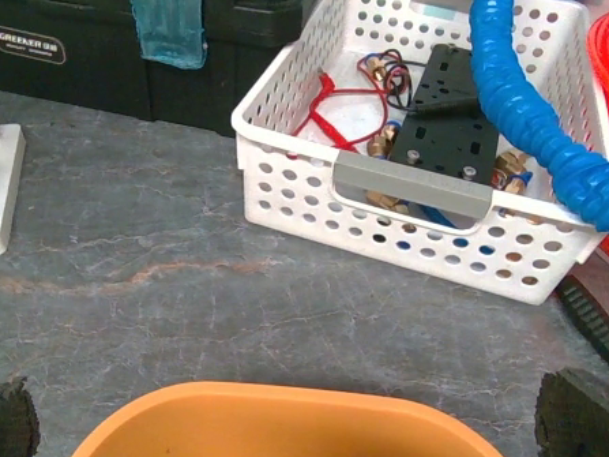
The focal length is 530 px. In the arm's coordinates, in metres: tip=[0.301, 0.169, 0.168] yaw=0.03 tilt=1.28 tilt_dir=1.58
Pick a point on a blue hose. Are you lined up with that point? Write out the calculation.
Blue hose: at (591, 186)
Spot straight below the gripper: below the picture
Offset right in the picture: about 0.144 m
Offset up in the picture: about 0.136 m
Picture right, in the arm's axes = (cos(yaw), sin(yaw)) = (cos(0.03), sin(0.03)) = (1.000, 0.030)
Picture up, in the arm's axes = (-sin(yaw), cos(yaw)) = (-0.030, 1.000)
Move = offset right * picture right + offset up * picture up = 0.144 * (1.000, 0.030) + 0.136 * (-0.030, 1.000) = (0.140, 0.140) m
Target = tip + move = (0.301, 0.169) + (0.140, 0.140) = (0.441, 0.309) m
Length of the move = sqrt(0.140^2 + 0.140^2) = 0.198 m
Lined up (within 0.02 m)? 0.198 >= 0.02, so no
